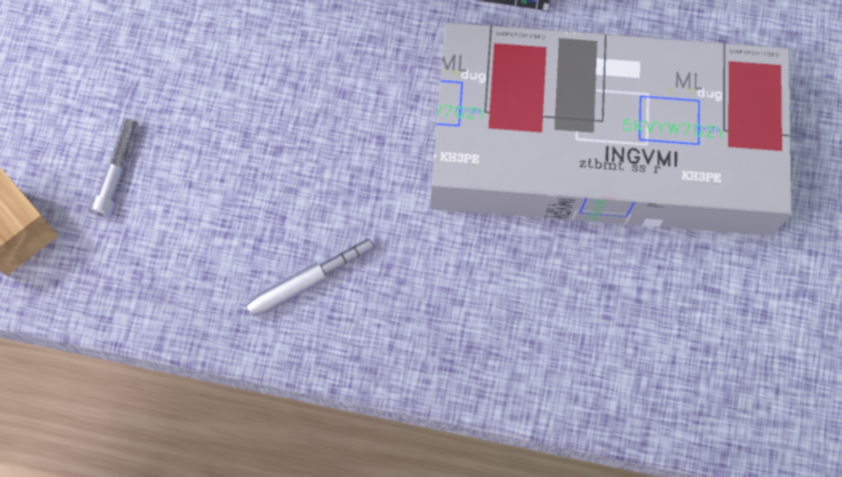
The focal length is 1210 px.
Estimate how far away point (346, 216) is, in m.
0.637
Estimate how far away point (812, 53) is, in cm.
66.9
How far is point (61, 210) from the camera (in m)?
0.636
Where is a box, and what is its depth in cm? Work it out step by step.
Position in the image: (614, 129)
Edges: (437, 115), (790, 142)
Apparent size = √((790 - 437)² + (142 - 115)²) = 354 px
Actual size ≈ 17.9 cm
Depth = focal length × actual size / apparent size = 1210 × 17.9 / 354 = 61.2 cm
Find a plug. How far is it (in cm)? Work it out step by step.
Position in the image: (304, 279)
Edges: (249, 310), (372, 242)
Apparent size = √((372 - 249)² + (310 - 242)²) = 141 px
Actual size ≈ 7.1 cm
Depth = focal length × actual size / apparent size = 1210 × 7.1 / 141 = 60.9 cm
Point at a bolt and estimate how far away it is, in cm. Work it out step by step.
Position in the image: (113, 171)
Edges: (97, 216), (132, 119)
Apparent size = √((132 - 97)² + (216 - 119)²) = 103 px
Actual size ≈ 5.6 cm
Depth = focal length × actual size / apparent size = 1210 × 5.6 / 103 = 65.8 cm
